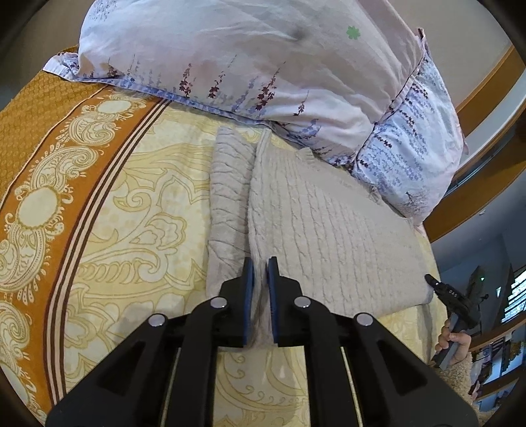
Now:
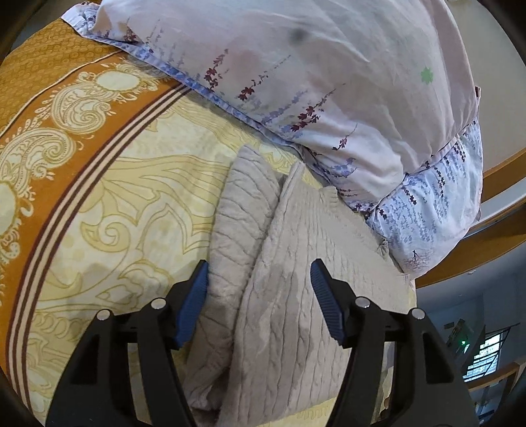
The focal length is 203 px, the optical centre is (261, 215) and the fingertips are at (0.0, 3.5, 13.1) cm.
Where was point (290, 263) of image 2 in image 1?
[275, 197]
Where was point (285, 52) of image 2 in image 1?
[233, 53]
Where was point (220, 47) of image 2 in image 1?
[185, 63]
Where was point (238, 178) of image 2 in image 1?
[220, 147]
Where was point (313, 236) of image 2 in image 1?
[292, 179]
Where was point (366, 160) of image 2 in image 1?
[328, 117]
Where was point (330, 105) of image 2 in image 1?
[281, 82]
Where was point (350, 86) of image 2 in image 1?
[291, 62]
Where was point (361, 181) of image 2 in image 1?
[329, 136]
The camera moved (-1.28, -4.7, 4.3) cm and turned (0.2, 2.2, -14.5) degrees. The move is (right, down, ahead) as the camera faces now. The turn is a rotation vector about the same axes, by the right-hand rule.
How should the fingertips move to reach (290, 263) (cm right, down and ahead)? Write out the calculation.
Same point in image 1: (275, 197)
Lens distortion: small
Without the rotation = (275, 197) rotated by (-0.2, -2.2, 14.5) degrees = (271, 201)
Disparity in y = 201 - 263 = -62 px
Pixels from centre = 201 - 215 = -14 px
Depth = (focal length * move down - pixels from centre * move ahead) / disparity = (203 * (-4.7) - (-14) * 4.3) / (-62) = (-954.1 - (-60.2)) / (-62) = -893.9 / (-62) = 14.4 cm
Right of the camera = (x - centre x) * depth / focal length = (290 - 261) * 14.4 / 203 = 2.1 cm
Down from the camera = (y - centre y) * depth / focal length = (263 - 215) * 14.4 / 203 = 3.4 cm
From the fingertips = (right, down, depth) - fingertips = (2.1, 3.4, 14.4) - (0.0, 3.5, 13.1) = (2.1, -0.1, 1.3) cm
Between the fingers? maybe
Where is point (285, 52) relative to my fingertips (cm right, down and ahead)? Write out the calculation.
Same point in image 1: (233, 53)
Lens distortion: too large to triangulate
Depth by eye ≈ 12.7 cm
Right of the camera ≈ 1.9 cm
Down from the camera ≈ -13.4 cm
From the fingertips = (right, down, depth) - fingertips = (1.9, -13.4, 12.7) - (0.0, 3.5, 13.1) = (1.9, -16.9, -0.4) cm
Between the fingers? no
